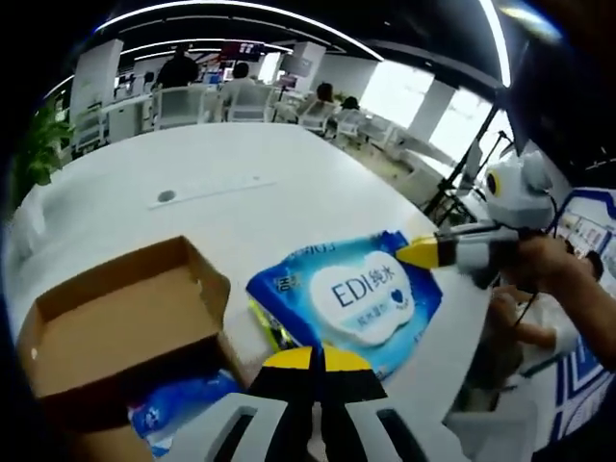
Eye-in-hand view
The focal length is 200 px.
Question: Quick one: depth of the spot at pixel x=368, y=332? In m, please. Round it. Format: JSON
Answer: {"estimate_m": 0.14}

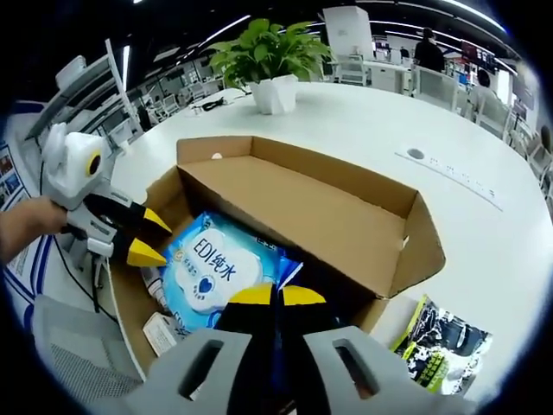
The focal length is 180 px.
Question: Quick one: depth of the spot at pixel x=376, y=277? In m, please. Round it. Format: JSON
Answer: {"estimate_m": 0.09}

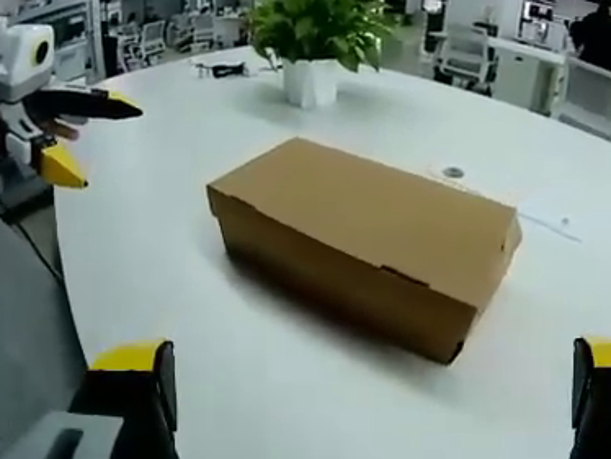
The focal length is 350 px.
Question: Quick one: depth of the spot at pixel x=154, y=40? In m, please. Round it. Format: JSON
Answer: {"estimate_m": 4.69}

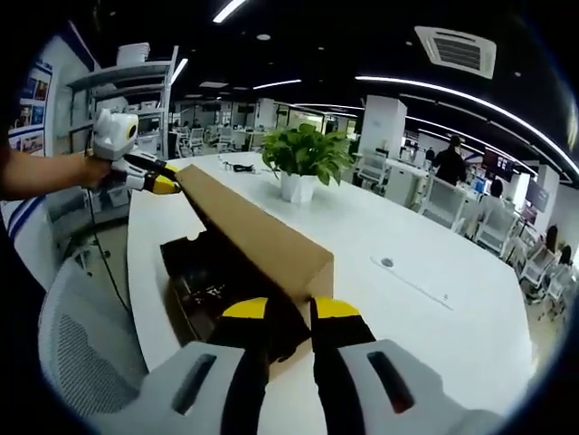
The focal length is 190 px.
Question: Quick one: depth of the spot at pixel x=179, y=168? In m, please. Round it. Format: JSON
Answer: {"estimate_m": 1.15}

